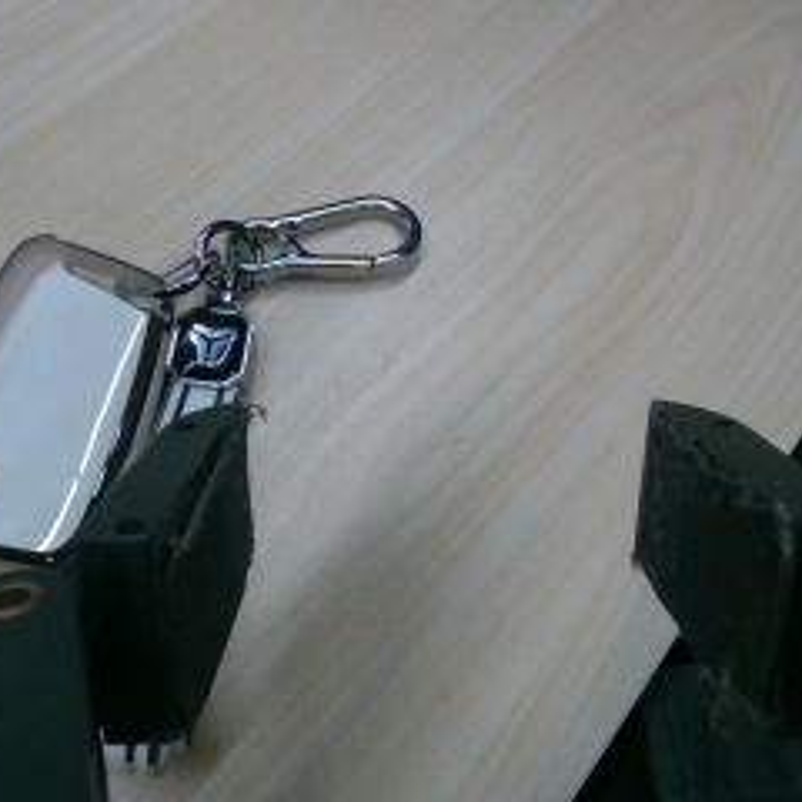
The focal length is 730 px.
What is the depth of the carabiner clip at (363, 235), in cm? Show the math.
True span: about 3.8 cm
Edge pixels: (260, 242), (420, 232)
Span in the image = sqrt((420 - 260)^2 + (242 - 232)^2) = 160 px
Depth = focal length * true span / span in the image = 730 * 3.8 / 160 = 17.3 cm
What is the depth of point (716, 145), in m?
0.197
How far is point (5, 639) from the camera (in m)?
0.061
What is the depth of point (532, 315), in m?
0.169
